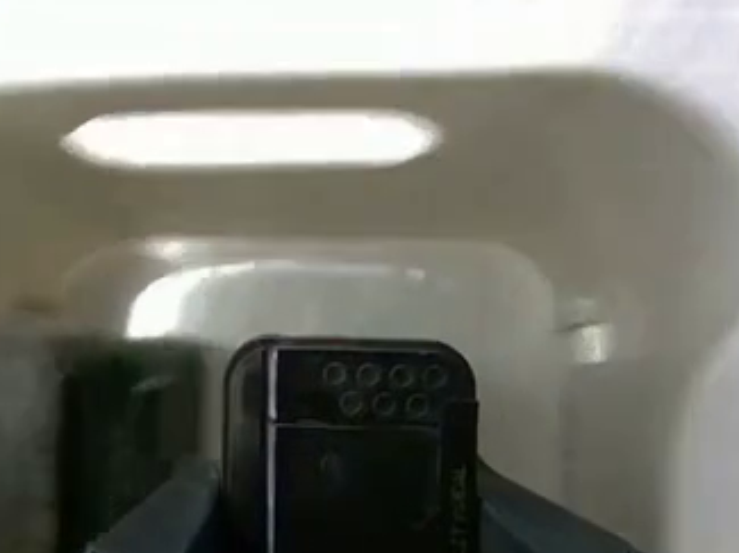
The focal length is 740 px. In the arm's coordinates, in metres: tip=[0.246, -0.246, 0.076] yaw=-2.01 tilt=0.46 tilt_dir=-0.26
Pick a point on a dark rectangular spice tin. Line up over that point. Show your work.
Dark rectangular spice tin: pixel (349, 547)
Spot straight below the gripper: (329, 494)
Error right in the picture ≈ 0.002 m
Error up in the picture ≈ -0.004 m
Picture right, in the arm's axes = (cos(yaw), sin(yaw)) = (cos(-2.01), sin(-2.01)) = (-0.425, -0.905)
Picture up, in the arm's axes = (-sin(yaw), cos(yaw)) = (0.905, -0.425)
Move = error right × picture right + error up × picture up = 0.002 × (-0.425, -0.905) + (-0.004) × (0.905, -0.425) = (-0.004, 0.000) m
Goal = tip + move = (0.246, -0.246) + (-0.004, 0.000) = (0.242, -0.246) m
Length of the move = √((-0.004)² + 0.000²) = 0.004 m
Lined up before moving (within 0.02 m)? 0.004 < 0.02, so yes
